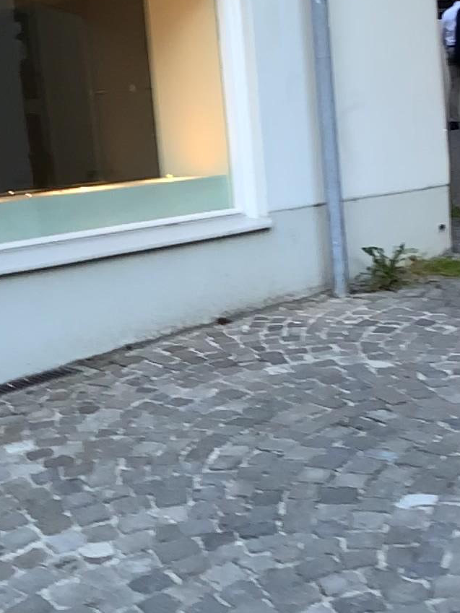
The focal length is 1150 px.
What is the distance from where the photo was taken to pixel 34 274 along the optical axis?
4.54 m

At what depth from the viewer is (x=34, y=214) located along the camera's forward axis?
4.77 metres

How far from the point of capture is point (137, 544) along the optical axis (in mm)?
2991

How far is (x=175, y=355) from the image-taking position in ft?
15.2

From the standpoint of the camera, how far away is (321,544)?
2.87 m

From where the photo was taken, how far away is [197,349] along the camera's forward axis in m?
4.68

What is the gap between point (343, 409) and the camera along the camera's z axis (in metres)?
3.82
